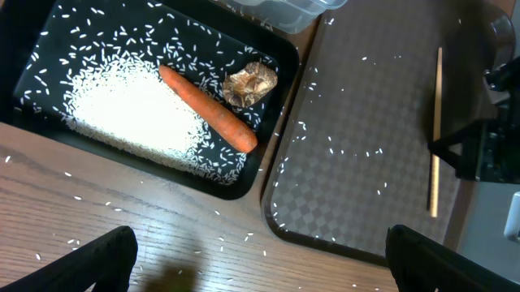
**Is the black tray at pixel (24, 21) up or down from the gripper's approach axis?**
To aim directly at the black tray at pixel (24, 21), the end effector must shift, in its own frame, up.

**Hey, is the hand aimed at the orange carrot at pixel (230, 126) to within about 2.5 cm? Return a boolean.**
False

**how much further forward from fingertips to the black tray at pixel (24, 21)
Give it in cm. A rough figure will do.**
Projected onto the approach axis, the distance from the fingertips to the black tray at pixel (24, 21) comes to 21 cm.

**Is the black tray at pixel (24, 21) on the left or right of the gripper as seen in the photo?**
Measured against the claw, the black tray at pixel (24, 21) lies left.

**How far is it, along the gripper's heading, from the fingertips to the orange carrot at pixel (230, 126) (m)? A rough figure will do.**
Looking down the gripper's axis, the fingertips are behind the orange carrot at pixel (230, 126) by 0.20 m.

